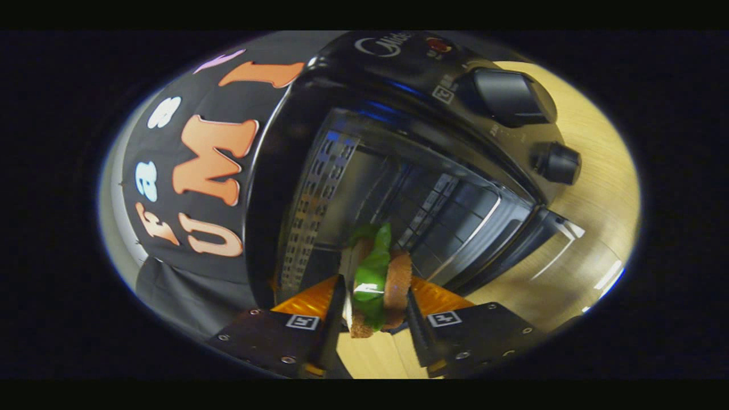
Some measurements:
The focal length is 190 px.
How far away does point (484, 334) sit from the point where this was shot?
~0.046 m.

